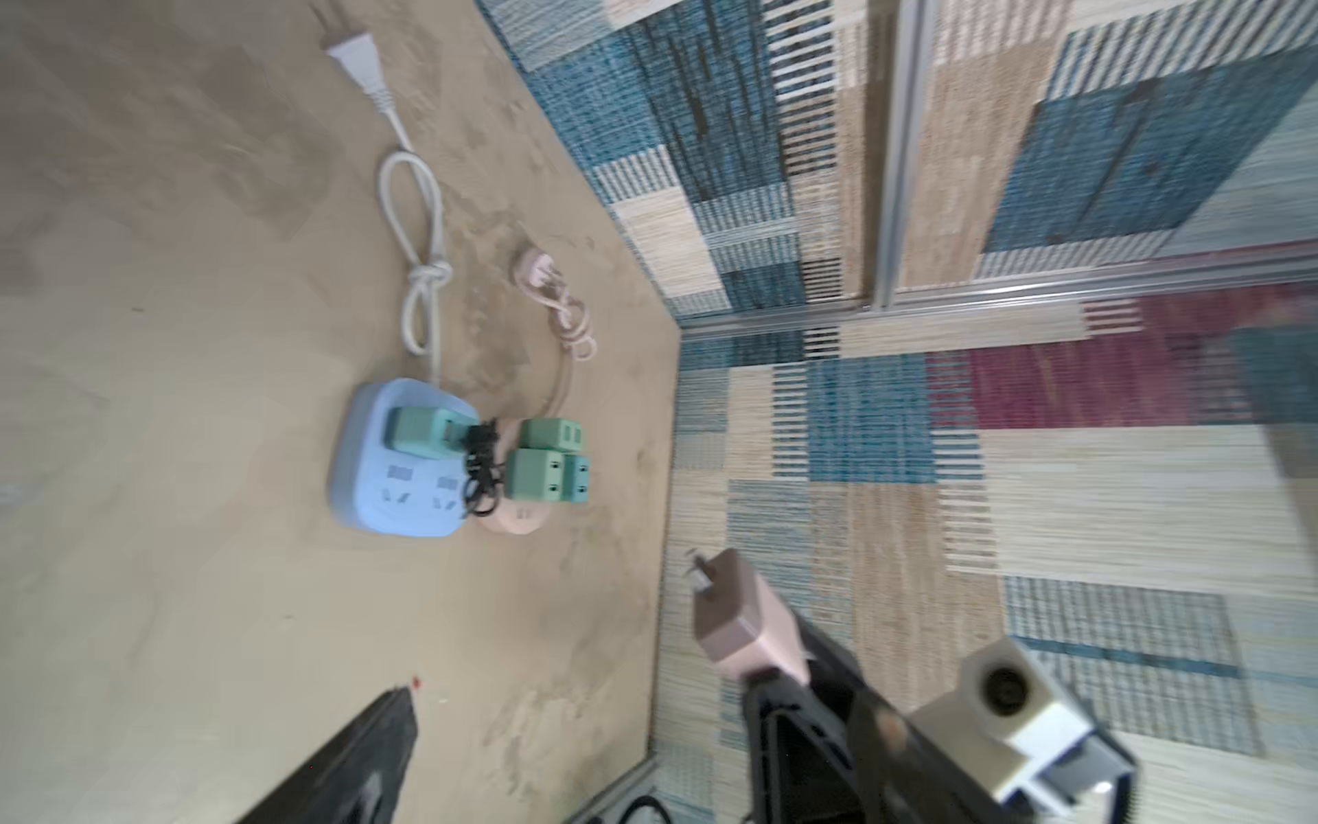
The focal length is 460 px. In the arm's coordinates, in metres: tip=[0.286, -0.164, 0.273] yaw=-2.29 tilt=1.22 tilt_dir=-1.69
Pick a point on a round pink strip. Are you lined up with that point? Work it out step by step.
Round pink strip: pixel (520, 517)
Spot straight below the gripper: (73, 552)
Offset right in the picture ~ 0.262 m
Offset up in the picture ~ -0.017 m, after correcting for the viewing angle (in raw pixels, the point is above the landing spot)
Picture right, in the arm's axes = (cos(yaw), sin(yaw)) = (cos(-2.29), sin(-2.29)) = (-0.659, -0.752)
Picture up, in the arm's axes = (-sin(yaw), cos(yaw)) = (0.752, -0.659)
Move = offset right * picture right + offset up * picture up = 0.262 * (-0.659, -0.752) + (-0.017) * (0.752, -0.659) = (-0.185, -0.186) m
Goal = tip + move = (0.286, -0.164) + (-0.185, -0.186) = (0.101, -0.350) m
Length of the move = sqrt((-0.185)**2 + (-0.186)**2) = 0.262 m
Lined up (within 0.02 m)? 0.262 >= 0.02, so no
